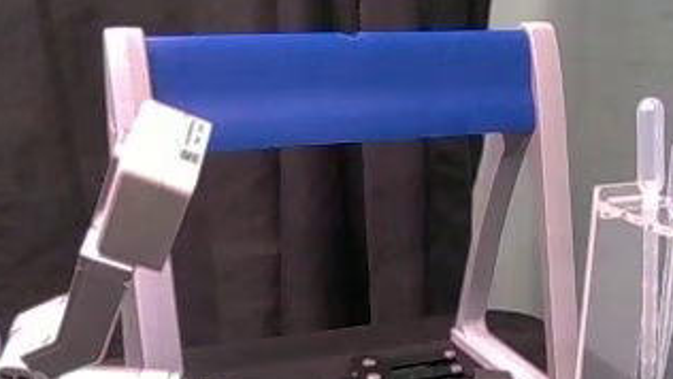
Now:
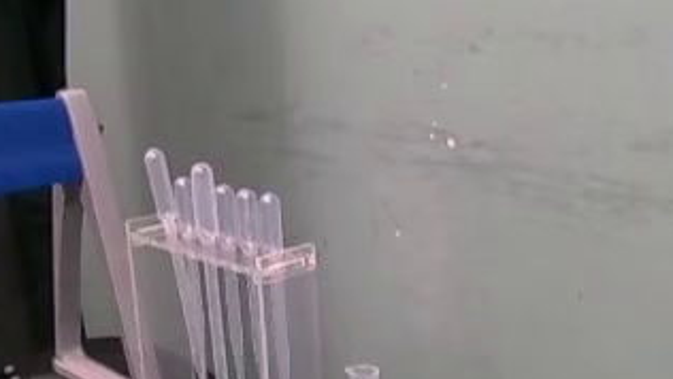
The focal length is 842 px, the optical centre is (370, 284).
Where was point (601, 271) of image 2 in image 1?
out of view
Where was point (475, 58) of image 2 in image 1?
out of view
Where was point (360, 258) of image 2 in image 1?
out of view
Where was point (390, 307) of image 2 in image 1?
out of view
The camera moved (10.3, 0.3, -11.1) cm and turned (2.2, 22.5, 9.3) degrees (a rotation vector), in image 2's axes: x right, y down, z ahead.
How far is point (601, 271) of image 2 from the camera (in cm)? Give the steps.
Same point in image 1: out of view, so can't triangulate
Depth by eye ≈ 78.3 cm
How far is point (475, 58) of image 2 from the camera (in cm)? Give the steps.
Same point in image 1: out of view, so can't triangulate
Depth by eye ≈ 83.4 cm
